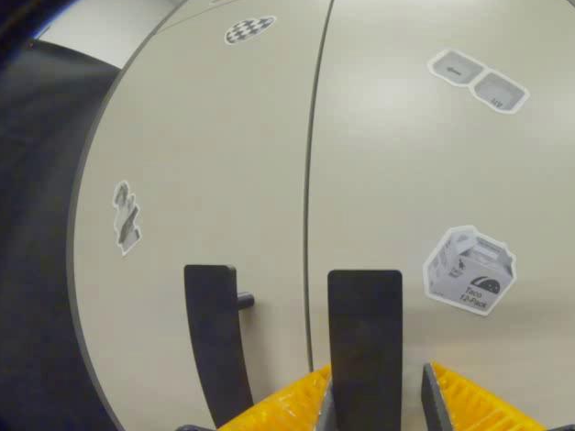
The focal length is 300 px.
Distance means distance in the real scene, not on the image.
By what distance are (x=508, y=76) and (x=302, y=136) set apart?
0.455 ft

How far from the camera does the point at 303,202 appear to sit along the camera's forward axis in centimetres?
16.0

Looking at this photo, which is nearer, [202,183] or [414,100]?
[414,100]

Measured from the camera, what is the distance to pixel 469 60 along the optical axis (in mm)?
140

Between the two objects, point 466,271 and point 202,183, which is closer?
point 466,271

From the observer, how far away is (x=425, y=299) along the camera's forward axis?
12.6 centimetres

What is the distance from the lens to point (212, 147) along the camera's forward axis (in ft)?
0.628

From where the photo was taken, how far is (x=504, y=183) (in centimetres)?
12.0

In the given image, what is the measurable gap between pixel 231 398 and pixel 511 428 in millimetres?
128

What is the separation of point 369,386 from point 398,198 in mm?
102

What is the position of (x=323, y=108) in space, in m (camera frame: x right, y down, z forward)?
(0.017, -0.073, 0.168)

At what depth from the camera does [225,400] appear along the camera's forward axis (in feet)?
0.404

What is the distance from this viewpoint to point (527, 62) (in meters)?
0.124

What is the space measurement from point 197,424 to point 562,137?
33.8cm

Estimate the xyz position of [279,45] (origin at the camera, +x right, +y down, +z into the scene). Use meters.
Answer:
(-0.019, -0.151, 0.197)

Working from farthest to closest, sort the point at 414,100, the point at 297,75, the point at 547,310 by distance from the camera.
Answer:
the point at 297,75 > the point at 414,100 > the point at 547,310

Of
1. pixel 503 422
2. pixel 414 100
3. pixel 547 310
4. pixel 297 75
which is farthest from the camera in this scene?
pixel 297 75

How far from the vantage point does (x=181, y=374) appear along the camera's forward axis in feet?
0.573

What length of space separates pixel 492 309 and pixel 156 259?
211 millimetres

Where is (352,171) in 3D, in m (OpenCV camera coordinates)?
(0.034, -0.027, 0.153)

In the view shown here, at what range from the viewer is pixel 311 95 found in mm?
173

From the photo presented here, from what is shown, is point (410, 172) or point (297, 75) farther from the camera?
point (297, 75)

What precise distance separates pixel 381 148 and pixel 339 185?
3.2 cm
